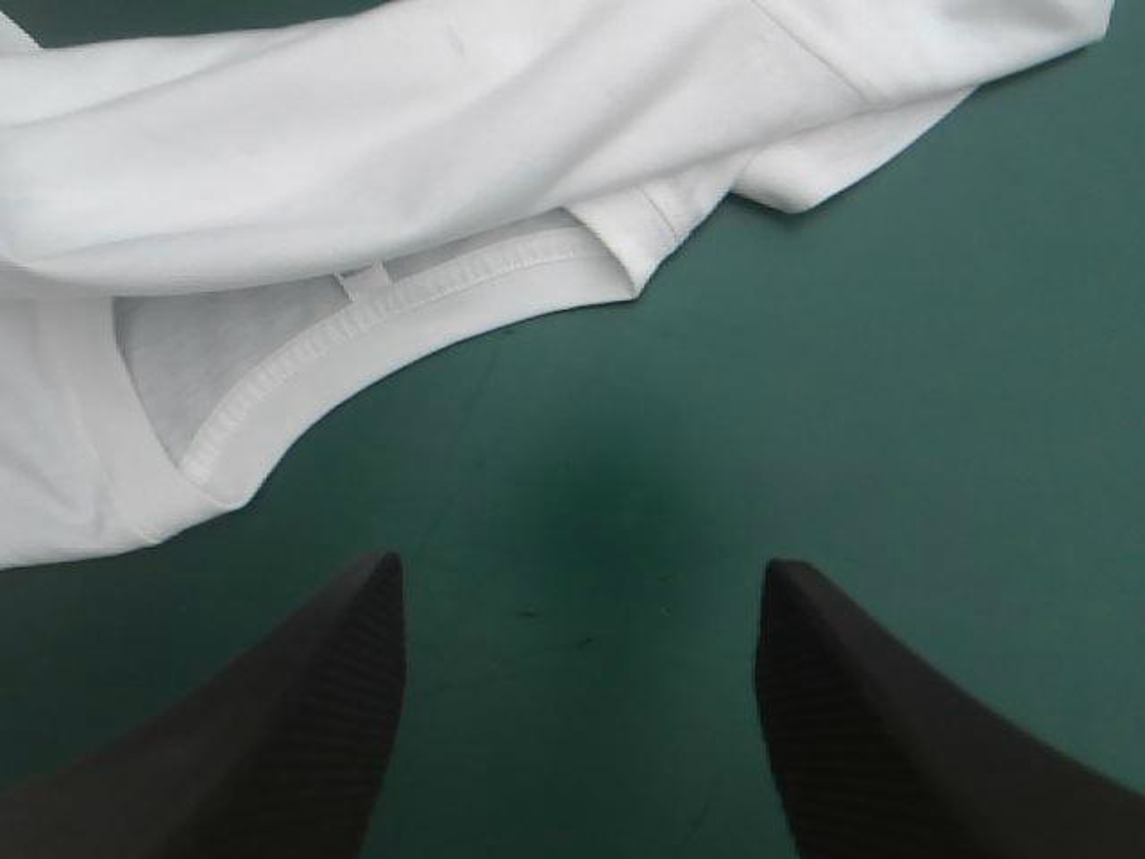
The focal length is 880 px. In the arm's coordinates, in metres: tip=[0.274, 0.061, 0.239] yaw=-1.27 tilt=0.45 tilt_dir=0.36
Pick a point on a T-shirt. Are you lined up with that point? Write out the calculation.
T-shirt: pixel (253, 222)
Where the gripper would land: (588, 535)
Gap right in the image: about -0.099 m
Gap up in the image: about 0.090 m
Image right, in the arm's axes = (cos(yaw), sin(yaw)) = (cos(-1.27), sin(-1.27)) = (0.296, -0.955)
Image up, in the arm's axes = (-sin(yaw), cos(yaw)) = (0.955, 0.296)
Move = gap right * image right + gap up * image up = -0.099 * (0.296, -0.955) + 0.090 * (0.955, 0.296) = (0.057, 0.121) m
New position = tip + move = (0.274, 0.061) + (0.057, 0.121) = (0.331, 0.182) m
Distance to move = sqrt(0.057^2 + 0.121^2) = 0.134 m
Lined up (within 0.02 m)? 0.134 >= 0.02, so no
